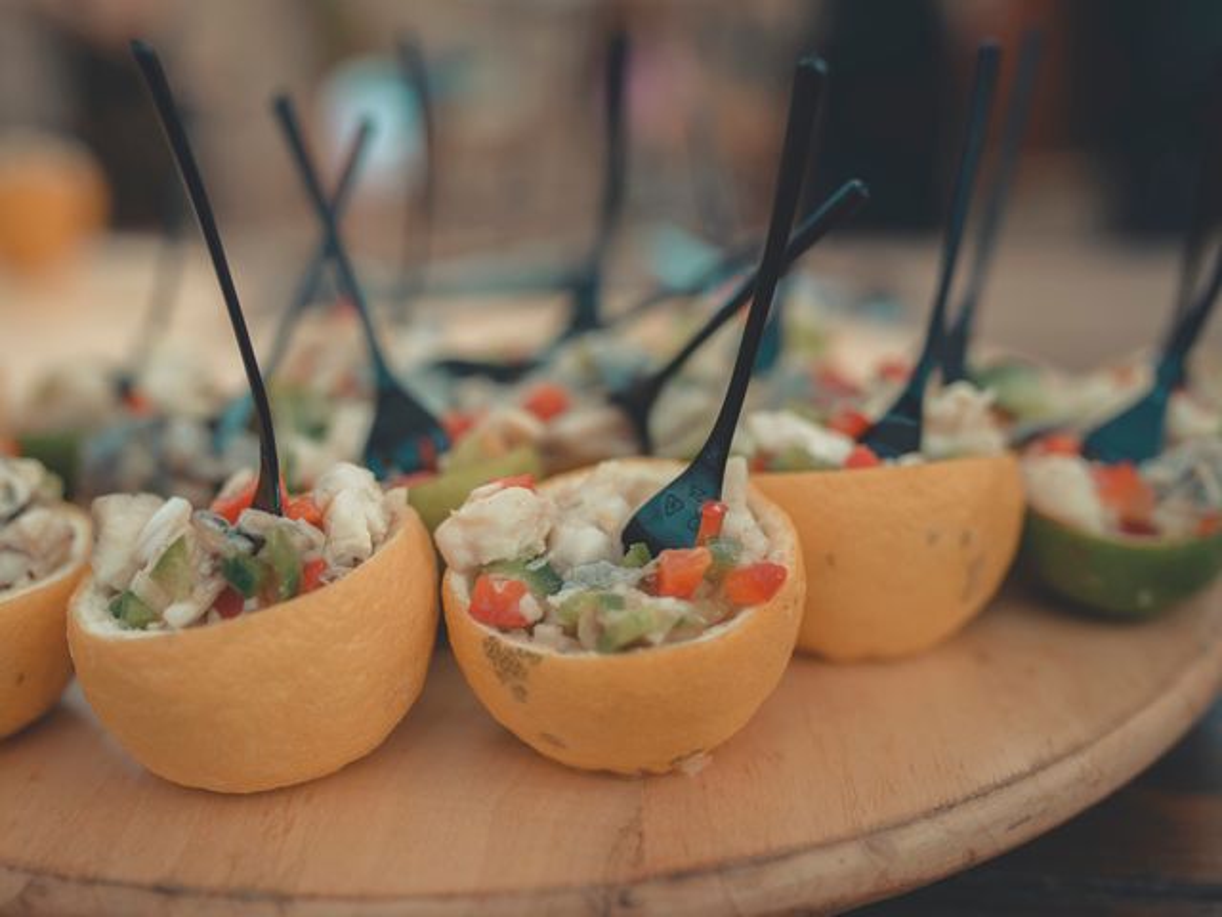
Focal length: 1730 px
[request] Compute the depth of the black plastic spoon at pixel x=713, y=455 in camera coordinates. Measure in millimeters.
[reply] 374 mm.
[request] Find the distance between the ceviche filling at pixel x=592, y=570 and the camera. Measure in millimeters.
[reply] Its depth is about 366 mm.
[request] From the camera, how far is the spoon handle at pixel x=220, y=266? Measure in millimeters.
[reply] Depth: 360 mm.
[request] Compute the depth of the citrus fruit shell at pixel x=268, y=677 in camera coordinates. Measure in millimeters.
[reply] 349 mm from the camera.
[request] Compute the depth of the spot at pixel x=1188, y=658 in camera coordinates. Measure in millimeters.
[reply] I'd estimate 412 mm.
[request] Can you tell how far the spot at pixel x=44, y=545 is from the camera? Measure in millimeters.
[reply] Depth: 390 mm.
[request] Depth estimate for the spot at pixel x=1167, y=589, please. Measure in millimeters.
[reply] Estimated at 418 mm.
